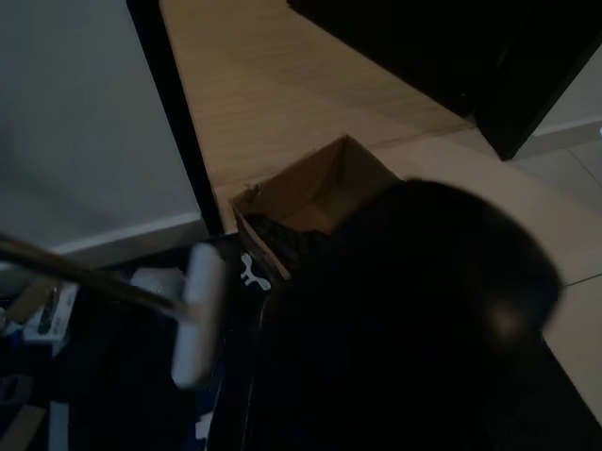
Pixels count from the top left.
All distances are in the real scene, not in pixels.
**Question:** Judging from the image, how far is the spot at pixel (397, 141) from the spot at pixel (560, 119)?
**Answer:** 362mm

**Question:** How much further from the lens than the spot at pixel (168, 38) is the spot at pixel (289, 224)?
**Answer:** 336mm

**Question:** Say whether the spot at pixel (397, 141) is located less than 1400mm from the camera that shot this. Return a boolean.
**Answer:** True

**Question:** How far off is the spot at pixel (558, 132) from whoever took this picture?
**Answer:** 884mm

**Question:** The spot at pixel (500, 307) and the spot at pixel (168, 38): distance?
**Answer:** 429mm

